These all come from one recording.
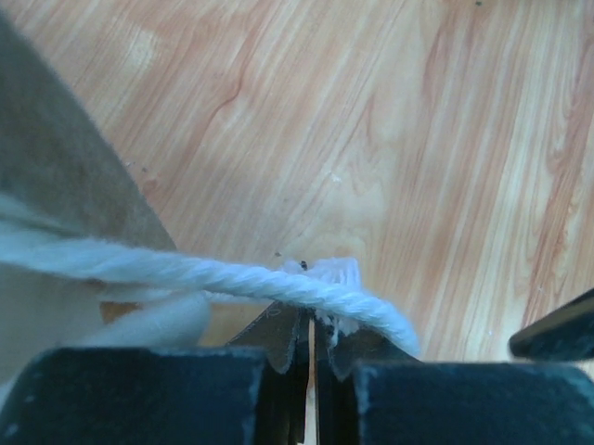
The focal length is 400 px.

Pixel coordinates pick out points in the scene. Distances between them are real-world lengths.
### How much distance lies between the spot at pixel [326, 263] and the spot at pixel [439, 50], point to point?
0.141 metres.

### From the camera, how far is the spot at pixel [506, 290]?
0.200 metres.

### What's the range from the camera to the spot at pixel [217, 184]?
0.181 metres.

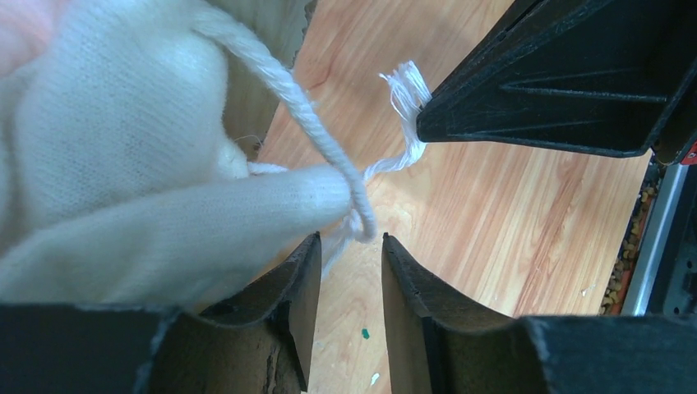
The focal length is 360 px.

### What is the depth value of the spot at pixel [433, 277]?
0.099 metres.

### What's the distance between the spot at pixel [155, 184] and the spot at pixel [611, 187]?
0.310 metres.

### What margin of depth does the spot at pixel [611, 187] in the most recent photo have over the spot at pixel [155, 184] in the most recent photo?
0.208 metres.

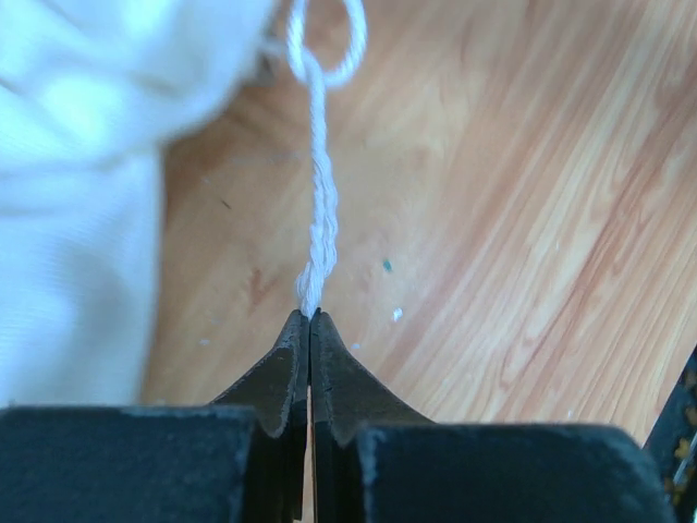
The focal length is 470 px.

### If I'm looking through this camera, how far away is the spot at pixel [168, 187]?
0.236 metres.

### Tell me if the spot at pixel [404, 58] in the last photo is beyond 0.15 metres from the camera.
Yes.

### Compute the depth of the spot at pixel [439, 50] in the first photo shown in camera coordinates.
0.219 metres.

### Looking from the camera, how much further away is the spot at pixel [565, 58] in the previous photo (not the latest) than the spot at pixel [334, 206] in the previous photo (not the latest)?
0.045 metres.

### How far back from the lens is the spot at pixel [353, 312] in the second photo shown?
0.193 metres.

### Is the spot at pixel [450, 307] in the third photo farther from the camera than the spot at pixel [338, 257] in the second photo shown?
Yes.

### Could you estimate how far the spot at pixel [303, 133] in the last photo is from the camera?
0.247 metres.

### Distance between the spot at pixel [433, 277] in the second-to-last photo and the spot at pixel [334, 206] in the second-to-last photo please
0.045 metres.

